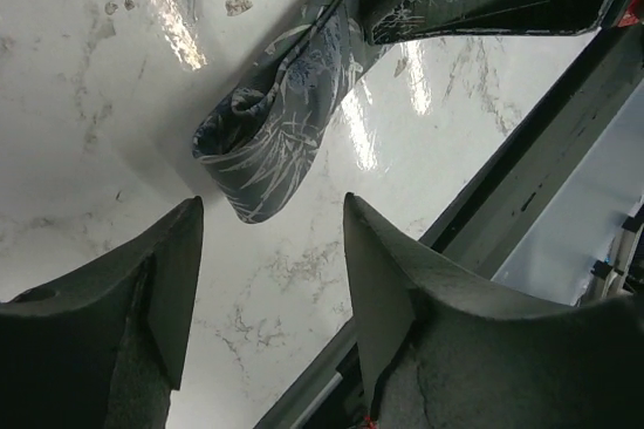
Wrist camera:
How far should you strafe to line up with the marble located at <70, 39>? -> 5.5 centimeters left.
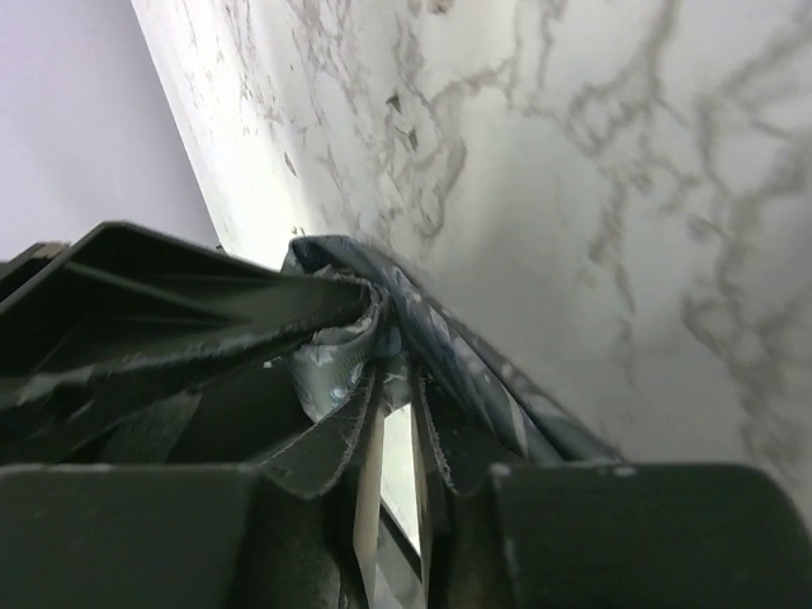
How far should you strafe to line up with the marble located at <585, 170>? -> 2.8 centimeters right.
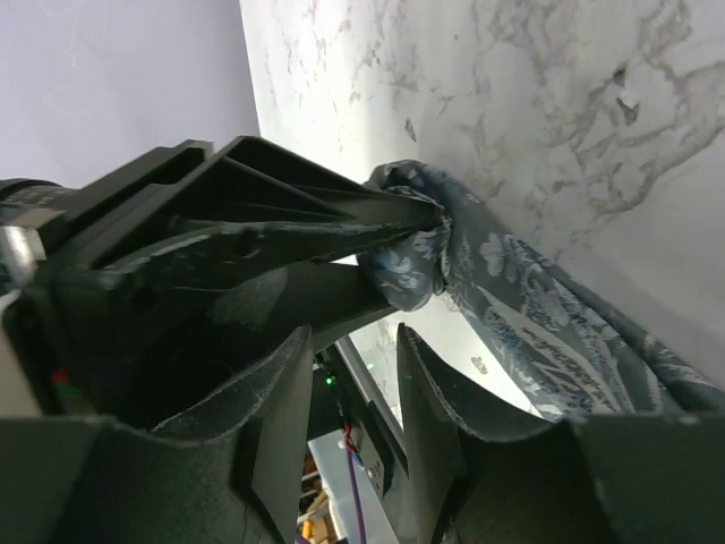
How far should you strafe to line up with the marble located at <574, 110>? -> 5.6 centimeters right.
